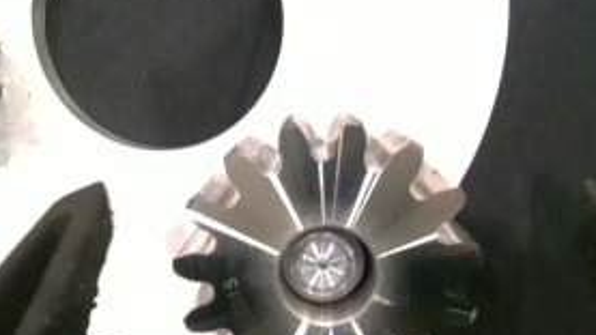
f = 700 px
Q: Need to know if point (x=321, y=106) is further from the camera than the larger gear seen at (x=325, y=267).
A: yes
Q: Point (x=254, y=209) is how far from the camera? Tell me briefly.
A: About 0.114 meters.
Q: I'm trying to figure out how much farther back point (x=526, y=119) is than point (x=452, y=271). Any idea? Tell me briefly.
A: Roughly 0.033 meters farther from the camera.
